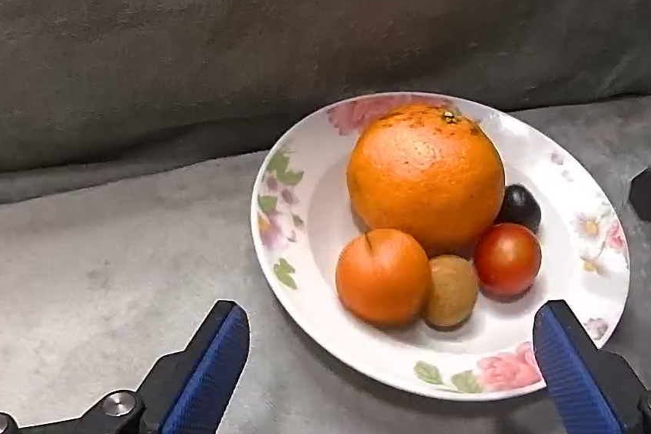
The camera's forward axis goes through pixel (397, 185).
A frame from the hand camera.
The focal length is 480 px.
Give three numbers, x, y, z, in inches: the position of the dark plum relative to the camera, with axes x right, y down, z forward.
=> (2.5, 0.5, 9.2)
x, y, z in inches of the small mandarin relative to the camera (x right, y down, z forward)?
=> (-0.2, 1.5, 7.0)
